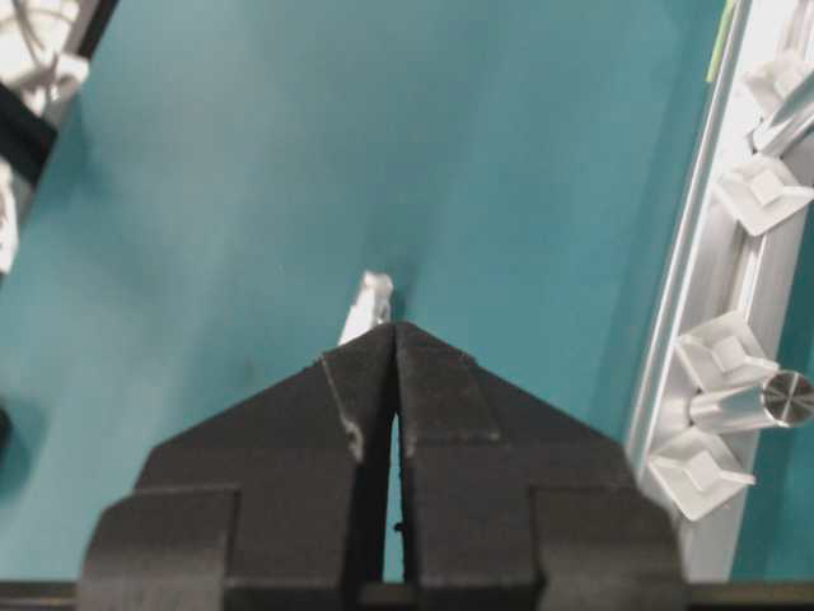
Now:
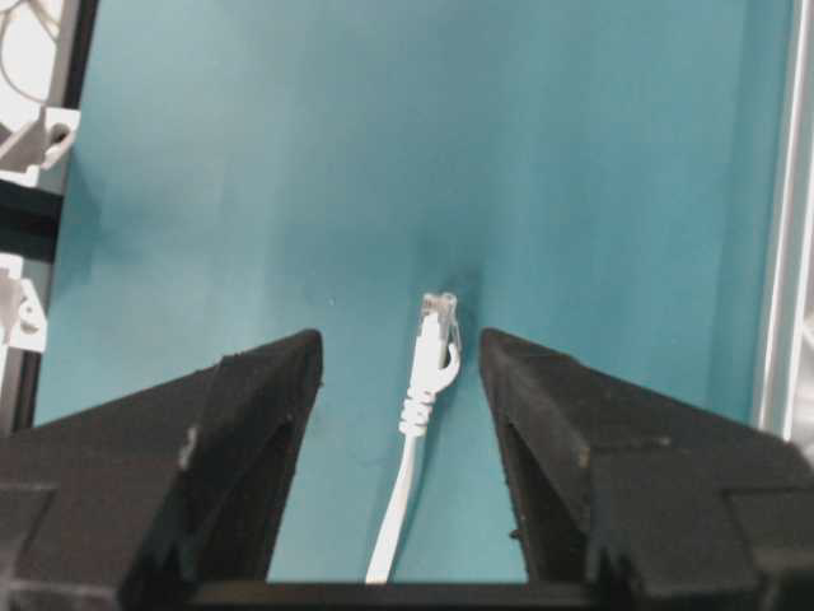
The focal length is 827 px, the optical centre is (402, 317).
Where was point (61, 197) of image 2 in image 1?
[56, 133]
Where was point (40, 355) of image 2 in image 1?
[0, 271]
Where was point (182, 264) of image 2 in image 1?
[154, 210]
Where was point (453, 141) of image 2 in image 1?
[413, 153]
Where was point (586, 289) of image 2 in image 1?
[505, 295]
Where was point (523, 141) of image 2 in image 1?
[472, 164]
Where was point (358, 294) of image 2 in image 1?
[306, 265]
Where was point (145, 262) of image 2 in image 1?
[121, 203]
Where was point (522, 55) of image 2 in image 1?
[483, 95]
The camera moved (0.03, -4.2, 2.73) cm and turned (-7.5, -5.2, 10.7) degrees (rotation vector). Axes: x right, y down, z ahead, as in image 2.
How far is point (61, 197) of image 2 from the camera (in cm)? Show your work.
Same point in image 1: (56, 133)
Lens distortion: small
Corrected for the turn = (56, 133) rotated by (7.5, 5.2, -10.7) degrees = (94, 86)
Shift in y = 86 − 197 = -111 px
Pixels from centre = 86 − 317 = -231 px
Depth = (focal length × move down − pixels from centre × move ahead) ÷ shift = (827 × (-4.2) − (-231) × 2.73) ÷ (-111) = (-3473.4 − (-630.63)) ÷ (-111) = -2842.77 ÷ (-111) = 25.6 cm
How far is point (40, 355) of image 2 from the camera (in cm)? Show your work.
Same point in image 1: (0, 271)
Lens distortion: small
Corrected for the turn = (0, 271) rotated by (7.5, 5.2, -10.7) degrees = (74, 233)
Shift in y = 233 − 355 = -122 px
Pixels from centre = 233 − 317 = -84 px
Depth = (focal length × move down − pixels from centre × move ahead) ÷ shift = (827 × (-4.2) − (-84) × 2.73) ÷ (-122) = (-3473.4 − (-229.32)) ÷ (-122) = -3244.08 ÷ (-122) = 26.6 cm
